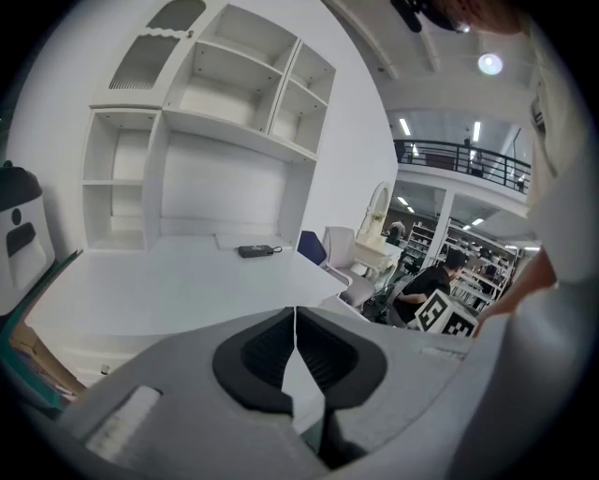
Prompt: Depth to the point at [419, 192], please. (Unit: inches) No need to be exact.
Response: about 152 inches

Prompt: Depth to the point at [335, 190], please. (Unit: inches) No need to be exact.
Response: about 48 inches

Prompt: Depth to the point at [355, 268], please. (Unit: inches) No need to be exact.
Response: about 73 inches

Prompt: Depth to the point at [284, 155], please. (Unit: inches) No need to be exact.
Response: about 28 inches

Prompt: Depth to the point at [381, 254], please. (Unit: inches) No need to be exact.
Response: about 55 inches

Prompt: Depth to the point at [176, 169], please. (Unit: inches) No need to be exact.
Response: about 20 inches

